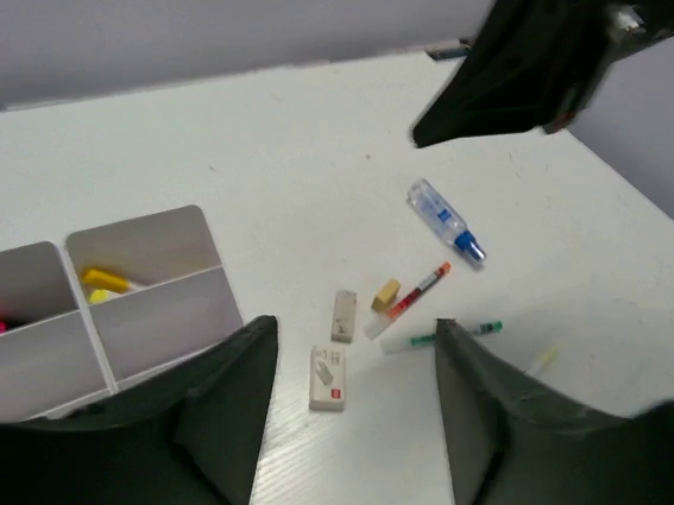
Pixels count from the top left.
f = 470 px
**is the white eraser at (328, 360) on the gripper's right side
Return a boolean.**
False

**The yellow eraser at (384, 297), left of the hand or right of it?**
Right.

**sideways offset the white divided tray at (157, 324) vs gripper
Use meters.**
0.162 m to the left.

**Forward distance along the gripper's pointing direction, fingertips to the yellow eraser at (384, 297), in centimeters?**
20.6 cm.

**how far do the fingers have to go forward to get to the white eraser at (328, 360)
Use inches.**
5.1 in.

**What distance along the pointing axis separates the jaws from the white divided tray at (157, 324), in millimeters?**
117 mm.

